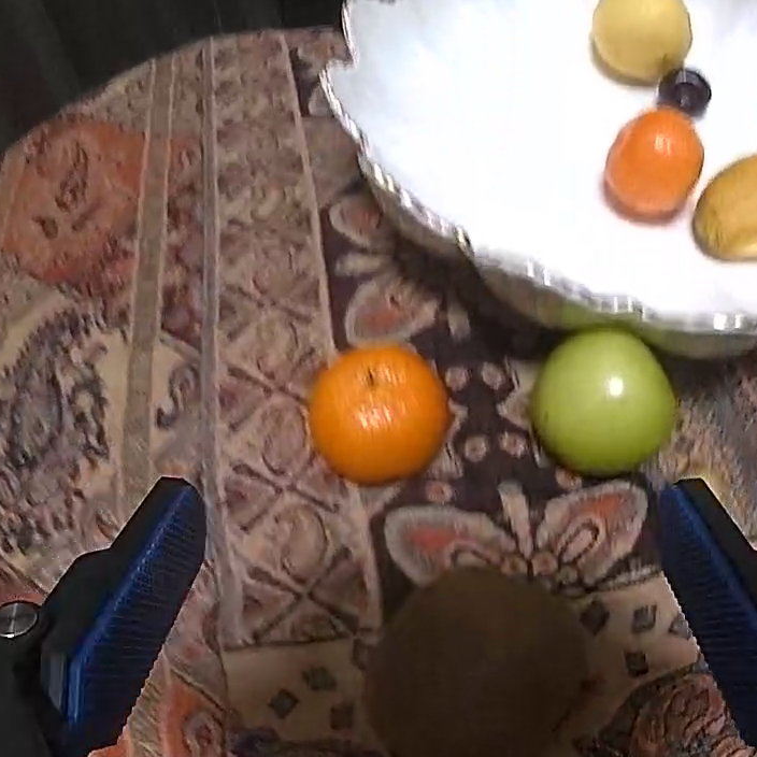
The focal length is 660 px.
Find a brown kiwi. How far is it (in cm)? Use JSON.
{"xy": [479, 673], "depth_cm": 14.9}
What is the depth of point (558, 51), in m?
0.345
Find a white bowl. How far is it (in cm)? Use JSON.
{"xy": [439, 117], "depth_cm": 30.1}
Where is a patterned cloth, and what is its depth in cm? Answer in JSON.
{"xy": [95, 332], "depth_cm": 27.2}
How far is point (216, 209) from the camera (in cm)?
31.4
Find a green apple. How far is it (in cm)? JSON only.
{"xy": [602, 402], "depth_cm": 19.9}
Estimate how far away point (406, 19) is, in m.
0.309
